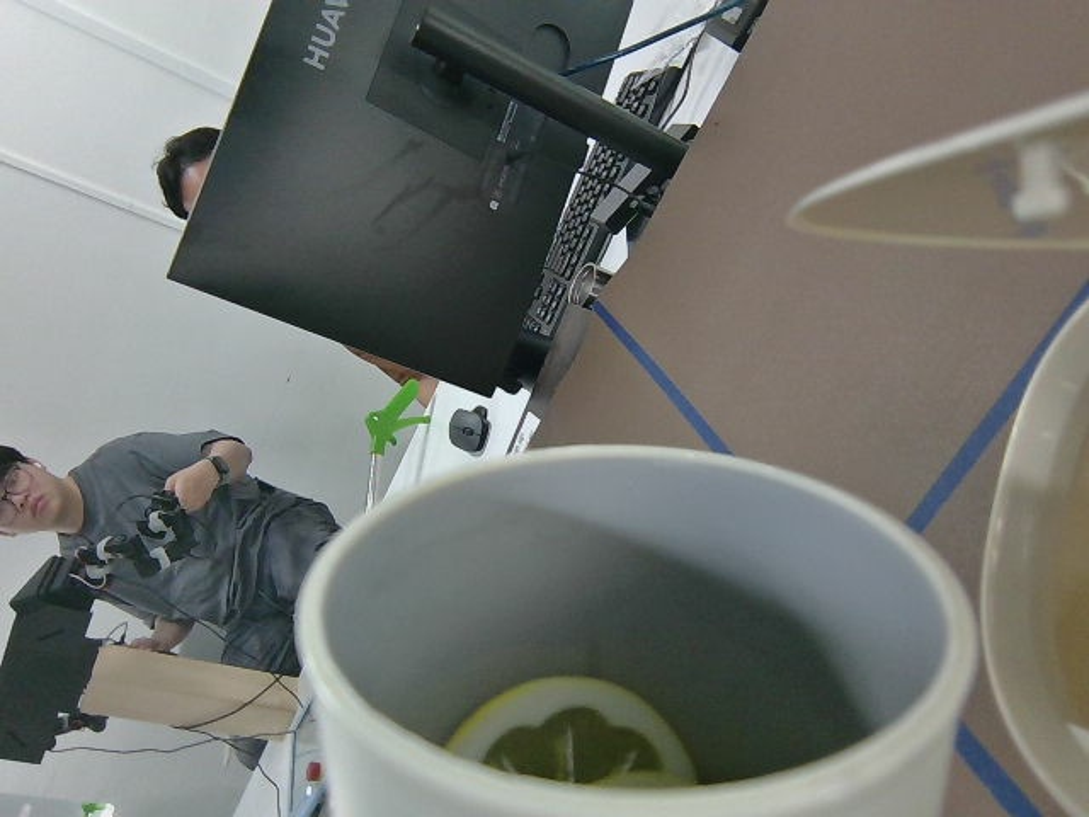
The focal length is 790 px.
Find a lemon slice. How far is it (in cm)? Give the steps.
Position in the image: (565, 727)
Edge pixels: (465, 720), (677, 737)
Apparent span = √((677 − 465)² + (737 − 720)²) = 213 px
Actual span ≈ 3.9 cm
Depth = focal length × actual span / apparent span = 790 × 3.9 / 213 = 14.5 cm
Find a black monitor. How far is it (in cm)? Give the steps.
Position in the image: (368, 213)
Edge pixels: (239, 90), (563, 199)
Apparent span = √((563 − 239)² + (199 − 90)²) = 342 px
Actual span ≈ 31.2 cm
Depth = focal length × actual span / apparent span = 790 × 31.2 / 342 = 72.1 cm
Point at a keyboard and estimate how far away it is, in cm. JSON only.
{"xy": [644, 94], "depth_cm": 101.5}
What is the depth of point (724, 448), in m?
0.495
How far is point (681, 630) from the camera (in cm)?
14.1
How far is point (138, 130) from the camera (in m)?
2.246
